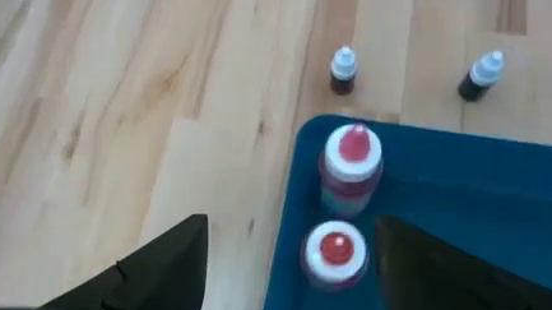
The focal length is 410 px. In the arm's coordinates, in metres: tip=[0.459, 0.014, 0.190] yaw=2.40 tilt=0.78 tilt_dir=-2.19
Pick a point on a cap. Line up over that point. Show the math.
Cap: pixel (344, 61)
Spot straight below the gripper: (305, 304)
Gap right in the picture: about 0.036 m
Gap up in the picture: about 0.155 m
Picture right, in the arm's axes = (cos(yaw), sin(yaw)) = (cos(2.40), sin(2.40)) = (-0.737, 0.675)
Picture up, in the arm's axes = (-sin(yaw), cos(yaw)) = (-0.675, -0.737)
Move = gap right * picture right + gap up * picture up = 0.036 * (-0.737, 0.675) + 0.155 * (-0.675, -0.737) = (-0.131, -0.090) m
New position = tip + move = (0.459, 0.014) + (-0.131, -0.090) = (0.328, -0.076) m
Length of the move = sqrt((-0.131)^2 + (-0.090)^2) = 0.159 m
Lined up before moving (within 0.02 m)? 0.159 >= 0.02, so no
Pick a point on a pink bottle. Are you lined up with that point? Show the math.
Pink bottle: pixel (352, 152)
Spot straight below the gripper: (305, 304)
Gap right in the picture: about 0.027 m
Gap up in the picture: about 0.059 m
Picture right, in the arm's axes = (cos(yaw), sin(yaw)) = (cos(2.40), sin(2.40)) = (-0.737, 0.675)
Picture up, in the arm's axes = (-sin(yaw), cos(yaw)) = (-0.675, -0.737)
Move = gap right * picture right + gap up * picture up = 0.027 * (-0.737, 0.675) + 0.059 * (-0.675, -0.737) = (-0.060, -0.025) m
New position = tip + move = (0.459, 0.014) + (-0.060, -0.025) = (0.399, -0.011) m
Length of the move = sqrt((-0.060)^2 + (-0.025)^2) = 0.065 m
Lined up (within 0.02 m)? 0.065 >= 0.02, so no
